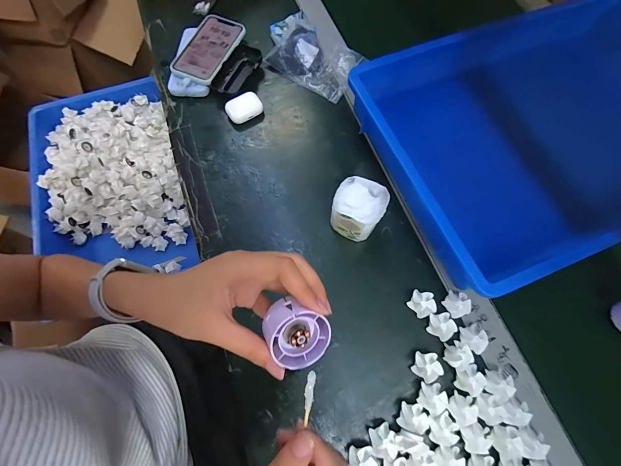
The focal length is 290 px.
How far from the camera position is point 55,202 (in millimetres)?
660

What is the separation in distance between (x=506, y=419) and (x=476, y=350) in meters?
0.075

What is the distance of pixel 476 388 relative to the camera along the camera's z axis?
1.120 feet

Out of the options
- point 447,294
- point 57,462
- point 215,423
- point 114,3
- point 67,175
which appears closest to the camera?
point 57,462

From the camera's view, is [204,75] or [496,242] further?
[496,242]

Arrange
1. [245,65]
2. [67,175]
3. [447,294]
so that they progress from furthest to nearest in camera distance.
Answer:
[67,175] > [245,65] > [447,294]

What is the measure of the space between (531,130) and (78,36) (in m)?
1.434

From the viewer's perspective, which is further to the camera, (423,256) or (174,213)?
(174,213)

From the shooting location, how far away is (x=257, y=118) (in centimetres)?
49.4

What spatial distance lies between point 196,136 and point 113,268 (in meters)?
0.290

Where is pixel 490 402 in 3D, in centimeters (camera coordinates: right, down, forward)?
(20.7, 19.4, 33.4)

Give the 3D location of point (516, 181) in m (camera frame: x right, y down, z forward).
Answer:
(0.461, -0.115, 0.647)

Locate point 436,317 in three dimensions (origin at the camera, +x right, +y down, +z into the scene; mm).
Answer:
(161, 108, 371)

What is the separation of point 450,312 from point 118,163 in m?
0.742

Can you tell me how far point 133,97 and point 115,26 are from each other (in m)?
0.552

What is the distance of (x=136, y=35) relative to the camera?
3.658 feet

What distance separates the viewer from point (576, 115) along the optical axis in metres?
0.583

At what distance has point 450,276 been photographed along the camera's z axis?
395 mm

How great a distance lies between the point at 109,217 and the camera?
68.9 centimetres

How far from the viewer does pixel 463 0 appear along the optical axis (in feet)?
3.497

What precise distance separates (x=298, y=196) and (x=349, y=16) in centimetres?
115.3

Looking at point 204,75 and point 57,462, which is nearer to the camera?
point 57,462

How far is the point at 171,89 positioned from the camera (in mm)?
508
